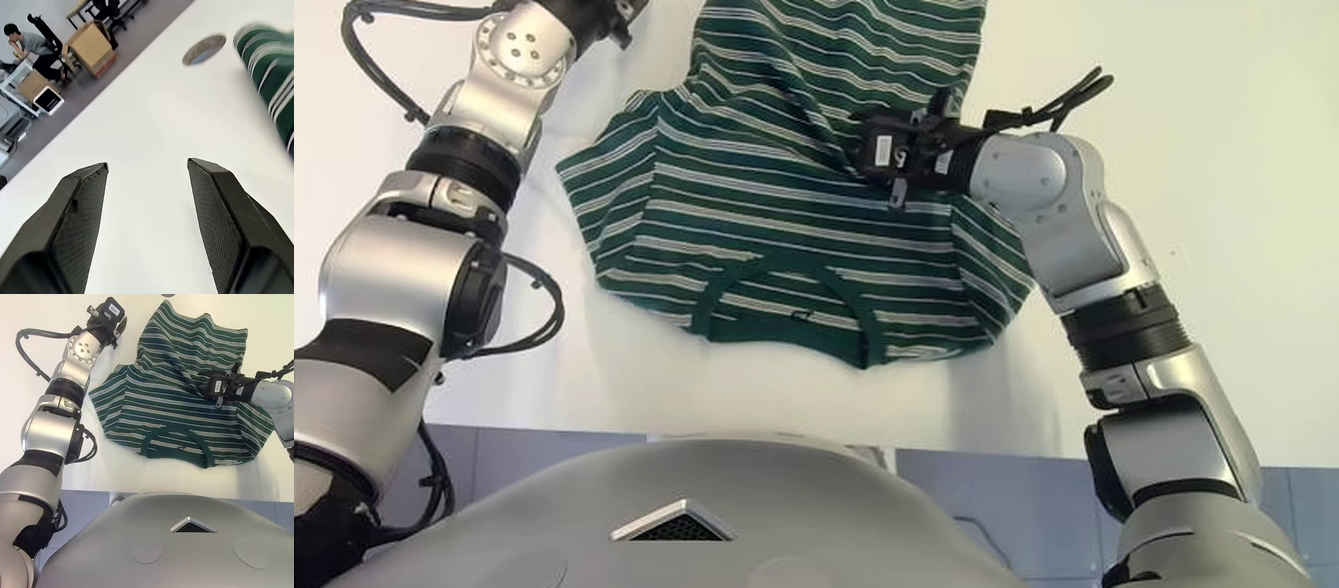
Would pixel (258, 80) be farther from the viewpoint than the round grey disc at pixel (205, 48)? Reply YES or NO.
NO

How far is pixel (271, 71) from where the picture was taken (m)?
0.153

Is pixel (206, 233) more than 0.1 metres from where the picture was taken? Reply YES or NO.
NO

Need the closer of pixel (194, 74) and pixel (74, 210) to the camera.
pixel (74, 210)

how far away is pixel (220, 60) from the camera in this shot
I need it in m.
0.250

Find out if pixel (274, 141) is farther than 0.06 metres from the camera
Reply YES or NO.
YES

